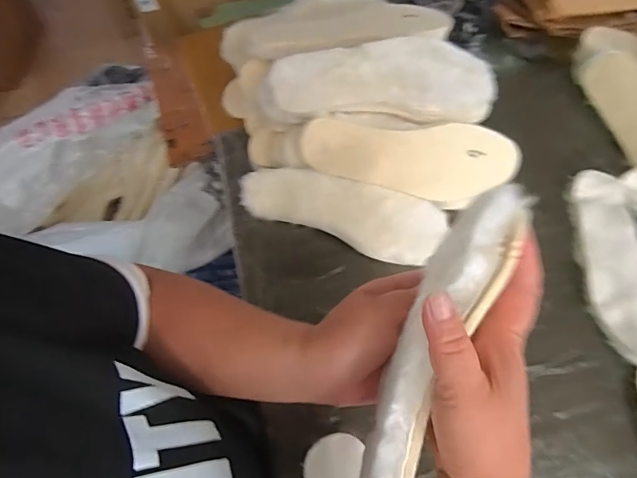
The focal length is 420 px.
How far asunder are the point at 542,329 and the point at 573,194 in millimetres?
197

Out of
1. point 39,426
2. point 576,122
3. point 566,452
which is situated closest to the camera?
point 39,426

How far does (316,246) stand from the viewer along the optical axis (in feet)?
1.750

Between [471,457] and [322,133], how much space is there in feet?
1.290

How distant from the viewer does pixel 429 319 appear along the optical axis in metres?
0.218

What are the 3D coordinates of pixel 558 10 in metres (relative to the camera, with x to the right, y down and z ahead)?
(0.398, -0.379, 0.693)

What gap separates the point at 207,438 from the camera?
283 mm

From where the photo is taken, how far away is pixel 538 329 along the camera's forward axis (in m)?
0.472

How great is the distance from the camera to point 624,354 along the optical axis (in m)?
0.441

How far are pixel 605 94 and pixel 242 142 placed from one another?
1.825 ft

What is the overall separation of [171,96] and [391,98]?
469 mm

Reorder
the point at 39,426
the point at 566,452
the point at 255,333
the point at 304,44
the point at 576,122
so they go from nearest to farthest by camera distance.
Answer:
the point at 39,426 → the point at 255,333 → the point at 566,452 → the point at 304,44 → the point at 576,122

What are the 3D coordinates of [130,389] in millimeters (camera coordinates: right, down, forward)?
(-117, 94, 259)

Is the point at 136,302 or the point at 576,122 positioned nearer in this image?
the point at 136,302

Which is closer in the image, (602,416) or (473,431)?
(473,431)

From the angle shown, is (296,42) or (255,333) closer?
(255,333)

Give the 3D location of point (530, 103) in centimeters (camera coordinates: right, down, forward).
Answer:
(33.2, -21.2, 65.3)

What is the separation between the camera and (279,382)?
31.4 centimetres

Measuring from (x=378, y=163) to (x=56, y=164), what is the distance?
70.0 centimetres

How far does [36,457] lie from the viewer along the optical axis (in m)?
0.200

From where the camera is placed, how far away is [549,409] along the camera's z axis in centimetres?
42.8

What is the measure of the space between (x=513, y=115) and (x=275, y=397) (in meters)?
0.537

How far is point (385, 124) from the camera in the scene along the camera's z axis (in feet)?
1.675
